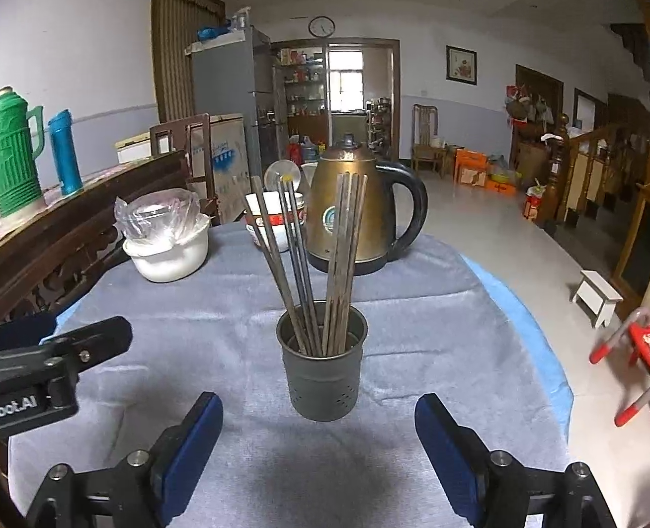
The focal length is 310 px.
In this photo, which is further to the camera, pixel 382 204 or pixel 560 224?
pixel 560 224

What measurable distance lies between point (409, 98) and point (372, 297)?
4389 millimetres

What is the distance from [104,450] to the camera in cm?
22.8

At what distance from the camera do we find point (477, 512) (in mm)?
55

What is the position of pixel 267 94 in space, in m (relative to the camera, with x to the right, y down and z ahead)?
(-0.592, -1.853, 2.894)

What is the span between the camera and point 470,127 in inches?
154.12

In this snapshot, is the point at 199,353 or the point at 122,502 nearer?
the point at 122,502

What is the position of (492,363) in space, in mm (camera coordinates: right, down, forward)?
(223, 122, 343)

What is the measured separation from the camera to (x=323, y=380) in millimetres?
252

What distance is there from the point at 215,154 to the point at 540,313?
2259 mm

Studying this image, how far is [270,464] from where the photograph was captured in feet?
0.788

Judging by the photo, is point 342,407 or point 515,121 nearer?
point 342,407

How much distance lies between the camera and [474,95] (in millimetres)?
3695

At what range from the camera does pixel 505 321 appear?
38.9 centimetres

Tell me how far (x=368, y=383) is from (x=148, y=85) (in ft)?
8.762

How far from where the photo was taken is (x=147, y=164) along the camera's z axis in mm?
736

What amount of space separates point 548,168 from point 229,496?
4.990m
